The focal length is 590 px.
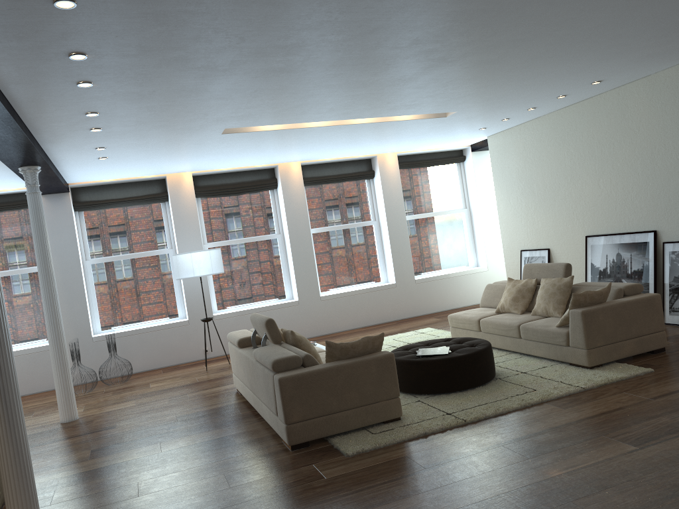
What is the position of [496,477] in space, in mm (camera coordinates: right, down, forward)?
(961, 1362, 3589)

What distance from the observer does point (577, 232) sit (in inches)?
335

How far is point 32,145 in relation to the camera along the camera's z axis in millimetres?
5593

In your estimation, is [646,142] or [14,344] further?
[14,344]

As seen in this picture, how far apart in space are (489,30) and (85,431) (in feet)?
17.7

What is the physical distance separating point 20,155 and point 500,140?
283 inches

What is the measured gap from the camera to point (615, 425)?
13.6 feet

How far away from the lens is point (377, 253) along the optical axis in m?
10.9

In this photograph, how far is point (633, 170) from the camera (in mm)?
7437

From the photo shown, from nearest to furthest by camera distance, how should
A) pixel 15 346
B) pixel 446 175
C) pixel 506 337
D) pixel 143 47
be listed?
pixel 143 47, pixel 506 337, pixel 15 346, pixel 446 175

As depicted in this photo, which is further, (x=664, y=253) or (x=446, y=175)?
(x=446, y=175)

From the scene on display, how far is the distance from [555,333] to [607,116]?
11.3 ft

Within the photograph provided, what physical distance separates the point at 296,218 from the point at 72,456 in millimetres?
5592

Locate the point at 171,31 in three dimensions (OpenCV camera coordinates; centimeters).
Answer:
(-104, -138, 362)

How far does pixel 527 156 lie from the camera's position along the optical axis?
9305 millimetres

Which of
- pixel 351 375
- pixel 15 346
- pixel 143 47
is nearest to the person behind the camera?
pixel 143 47

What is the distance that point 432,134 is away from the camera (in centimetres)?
908

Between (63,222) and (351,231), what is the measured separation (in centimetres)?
475

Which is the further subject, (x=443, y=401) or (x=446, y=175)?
(x=446, y=175)

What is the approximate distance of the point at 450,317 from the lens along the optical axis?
25.8 ft

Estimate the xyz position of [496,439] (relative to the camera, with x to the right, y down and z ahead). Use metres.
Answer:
(1.13, 1.32, 4.20)

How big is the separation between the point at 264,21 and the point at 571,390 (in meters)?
3.80

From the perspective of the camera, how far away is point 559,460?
3706mm
